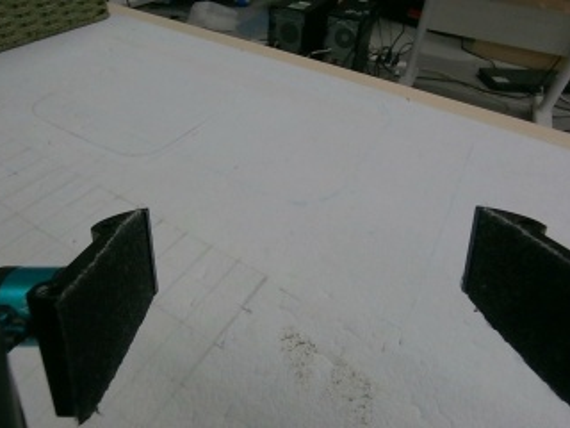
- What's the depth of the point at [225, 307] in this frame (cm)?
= 19.9
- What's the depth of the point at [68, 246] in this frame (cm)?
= 22.0
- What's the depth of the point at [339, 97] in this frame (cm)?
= 37.9
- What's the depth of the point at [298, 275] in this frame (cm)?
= 21.9
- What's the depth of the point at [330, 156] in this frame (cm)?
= 30.6
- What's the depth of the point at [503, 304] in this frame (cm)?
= 8.8
